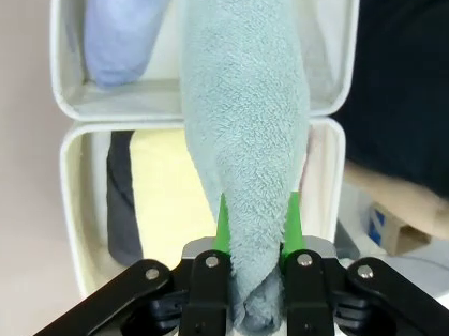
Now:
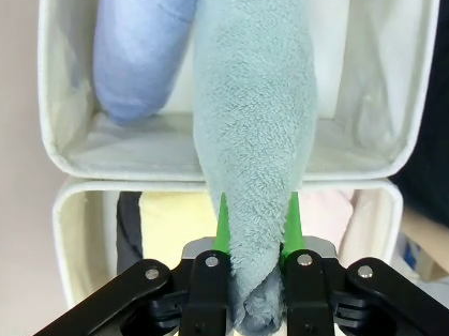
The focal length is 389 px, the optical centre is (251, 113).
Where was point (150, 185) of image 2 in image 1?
[141, 124]
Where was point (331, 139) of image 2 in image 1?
hidden
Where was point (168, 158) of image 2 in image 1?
[153, 105]
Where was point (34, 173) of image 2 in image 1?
[30, 142]
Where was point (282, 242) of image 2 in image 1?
on the gripper
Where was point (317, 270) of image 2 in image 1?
on the gripper
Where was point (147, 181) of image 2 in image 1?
[138, 121]
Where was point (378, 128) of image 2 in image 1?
[321, 79]
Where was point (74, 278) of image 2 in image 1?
[75, 217]
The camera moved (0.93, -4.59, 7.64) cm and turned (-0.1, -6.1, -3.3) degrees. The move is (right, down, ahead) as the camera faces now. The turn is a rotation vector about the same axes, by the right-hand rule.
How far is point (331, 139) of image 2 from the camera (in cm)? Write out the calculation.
Match in image 1: hidden, so can't triangulate
Depth by eye ≈ 36.4 cm
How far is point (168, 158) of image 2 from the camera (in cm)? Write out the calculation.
Match in image 1: (153, 105)
Lens distortion: small
Without the rotation = (153, 105) rotated by (0.1, 6.1, 3.3) degrees = (197, 100)
Shift in y = 100 − 158 = -58 px
Pixels from centre = 100 − 113 = -13 px
Depth = (focal length × move down − pixels from centre × move ahead) ÷ shift = (389 × (-4.59) − (-13) × 7.64) ÷ (-58) = (-1785.51 − (-99.32)) ÷ (-58) = -1686.19 ÷ (-58) = 29.1 cm
